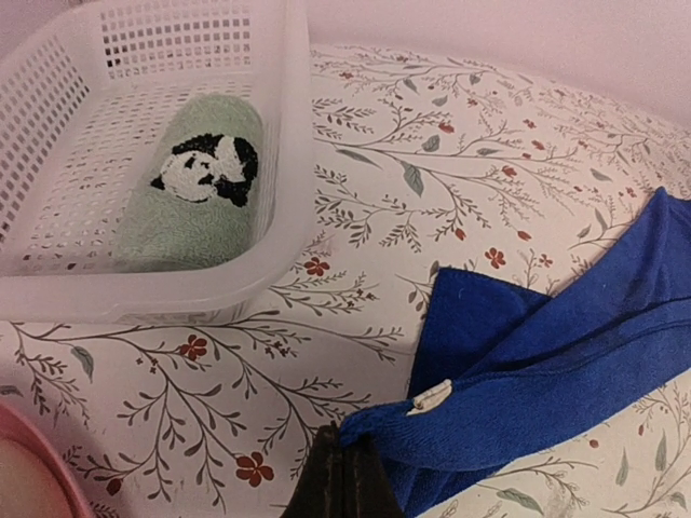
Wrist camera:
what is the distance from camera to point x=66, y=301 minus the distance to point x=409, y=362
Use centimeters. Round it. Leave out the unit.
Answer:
-11
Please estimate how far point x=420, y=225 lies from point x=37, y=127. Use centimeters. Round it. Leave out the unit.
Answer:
34
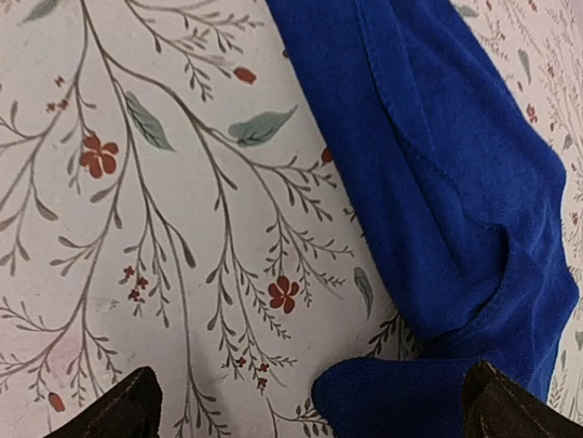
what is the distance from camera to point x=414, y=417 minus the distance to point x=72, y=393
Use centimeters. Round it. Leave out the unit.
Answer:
3
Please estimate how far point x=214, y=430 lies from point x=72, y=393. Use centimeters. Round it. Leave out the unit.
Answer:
6
